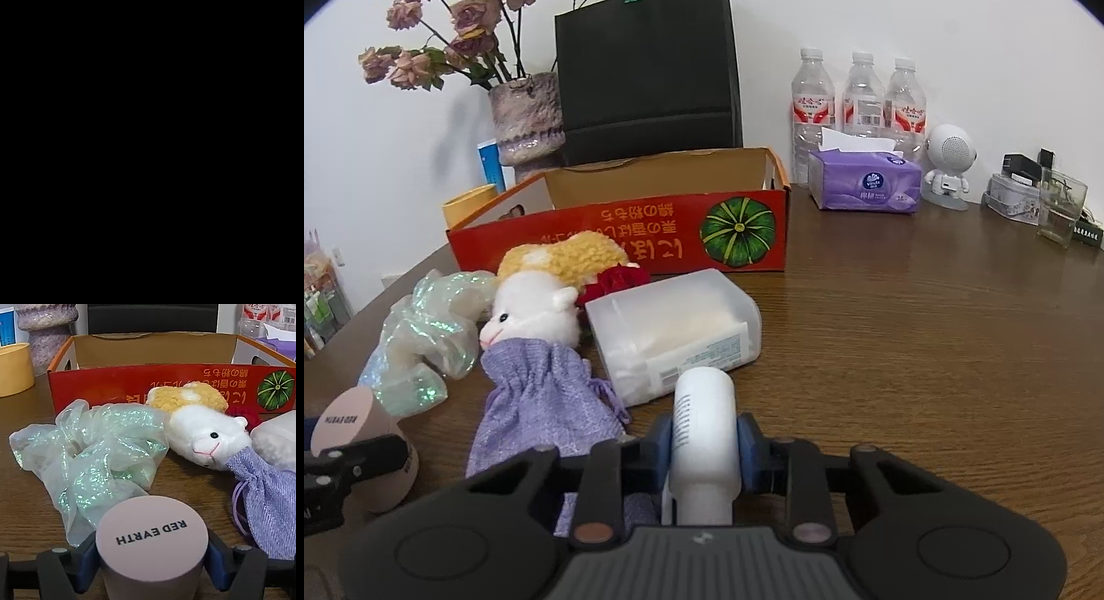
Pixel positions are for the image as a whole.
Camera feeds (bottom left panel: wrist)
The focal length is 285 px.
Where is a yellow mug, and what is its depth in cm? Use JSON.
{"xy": [4, 369], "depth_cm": 41.3}
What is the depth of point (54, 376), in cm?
29.8
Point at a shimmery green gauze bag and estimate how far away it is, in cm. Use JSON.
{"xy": [94, 459], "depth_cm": 19.6}
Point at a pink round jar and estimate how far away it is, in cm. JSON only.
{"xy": [151, 546], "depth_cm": 12.3}
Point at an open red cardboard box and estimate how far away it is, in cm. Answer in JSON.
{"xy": [117, 381], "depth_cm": 31.5}
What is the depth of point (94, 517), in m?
0.179
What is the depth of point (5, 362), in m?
0.406
